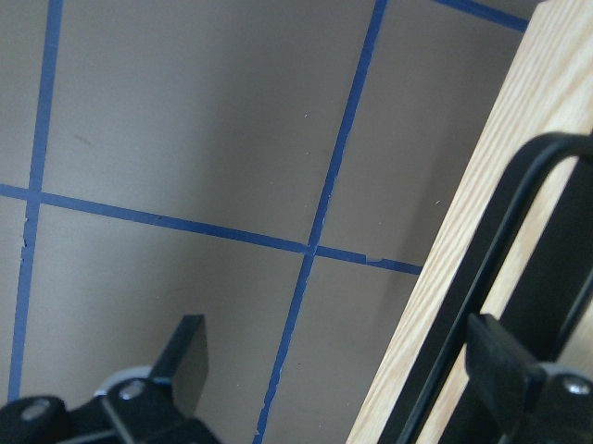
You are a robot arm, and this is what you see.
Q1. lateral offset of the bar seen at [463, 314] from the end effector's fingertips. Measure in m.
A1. right 0.039

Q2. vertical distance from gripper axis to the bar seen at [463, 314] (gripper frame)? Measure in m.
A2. up 0.014

